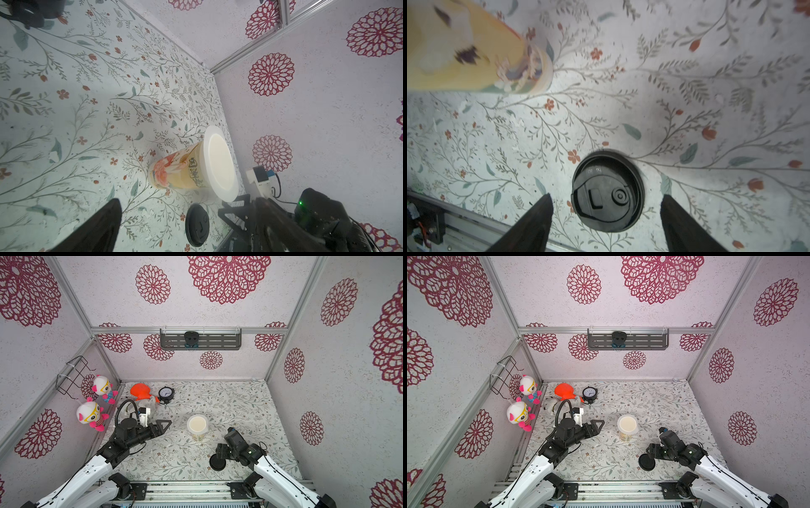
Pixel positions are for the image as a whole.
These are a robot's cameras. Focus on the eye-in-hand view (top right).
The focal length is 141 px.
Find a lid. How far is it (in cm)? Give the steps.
Position in the image: (607, 192)
Opposite edges: (572, 187), (644, 194)
Span in pixels = √((644 − 572)² + (194 − 187)²) = 72 px
Real span ≈ 8.4 cm
Depth = focal length × real span / span in pixels = 141 × 8.4 / 72 = 16.5 cm
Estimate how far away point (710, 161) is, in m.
0.138
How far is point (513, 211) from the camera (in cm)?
23.0
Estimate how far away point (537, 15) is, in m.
0.192
